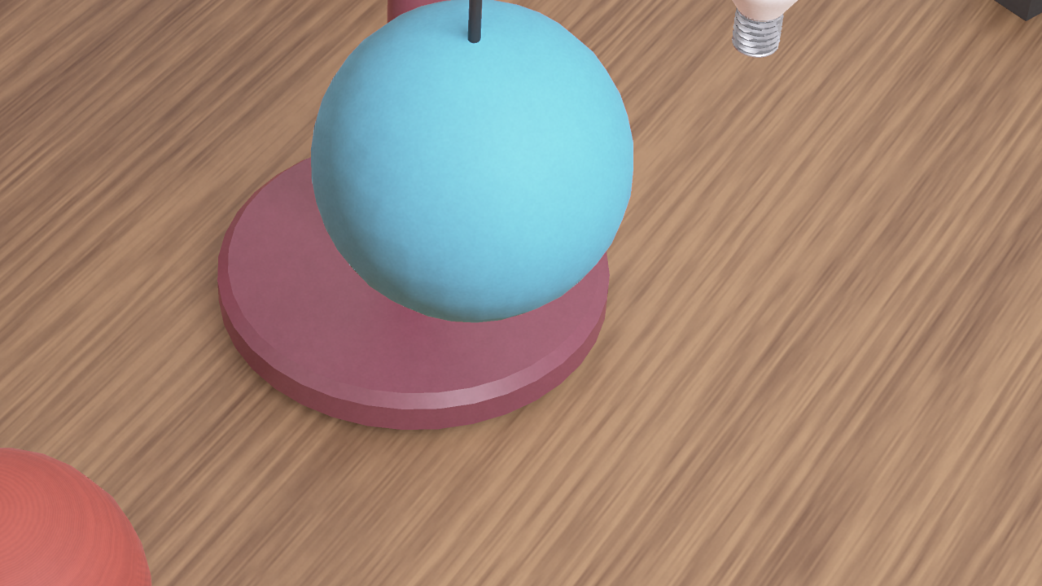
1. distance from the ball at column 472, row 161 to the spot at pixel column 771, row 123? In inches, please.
11.4in
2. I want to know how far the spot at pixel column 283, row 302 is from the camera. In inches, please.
25.8in
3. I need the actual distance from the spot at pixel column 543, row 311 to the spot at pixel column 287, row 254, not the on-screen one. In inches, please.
2.9in
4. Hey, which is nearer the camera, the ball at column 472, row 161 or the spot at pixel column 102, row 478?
the ball at column 472, row 161
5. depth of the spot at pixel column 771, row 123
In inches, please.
29.2in
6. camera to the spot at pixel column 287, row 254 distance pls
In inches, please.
26.4in
